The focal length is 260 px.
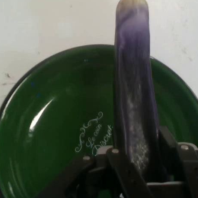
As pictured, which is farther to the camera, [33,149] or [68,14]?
[68,14]

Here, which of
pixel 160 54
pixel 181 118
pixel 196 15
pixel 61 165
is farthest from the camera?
pixel 196 15

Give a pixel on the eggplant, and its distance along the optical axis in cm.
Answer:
(135, 94), 18.6 cm

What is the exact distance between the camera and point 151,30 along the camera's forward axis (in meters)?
0.355

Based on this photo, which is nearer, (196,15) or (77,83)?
(77,83)

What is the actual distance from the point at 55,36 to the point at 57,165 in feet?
0.545

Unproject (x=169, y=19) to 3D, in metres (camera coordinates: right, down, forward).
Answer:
(0.098, -0.110, 0.363)

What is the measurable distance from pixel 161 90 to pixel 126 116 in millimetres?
141

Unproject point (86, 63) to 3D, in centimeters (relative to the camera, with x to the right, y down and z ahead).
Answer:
(-1.4, -4.3, 30.6)

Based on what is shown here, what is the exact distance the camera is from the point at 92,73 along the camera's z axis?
312 mm

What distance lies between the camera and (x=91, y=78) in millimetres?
313

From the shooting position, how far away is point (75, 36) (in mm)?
342

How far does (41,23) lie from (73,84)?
0.335ft

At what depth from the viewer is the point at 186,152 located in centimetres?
13.2

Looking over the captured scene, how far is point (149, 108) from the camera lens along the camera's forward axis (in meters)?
0.183

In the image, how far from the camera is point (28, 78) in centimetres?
27.9

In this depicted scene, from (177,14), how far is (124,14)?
0.190 m

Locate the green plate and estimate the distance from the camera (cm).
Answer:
(50, 119), 29.4 cm

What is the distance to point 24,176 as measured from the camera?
0.264 m
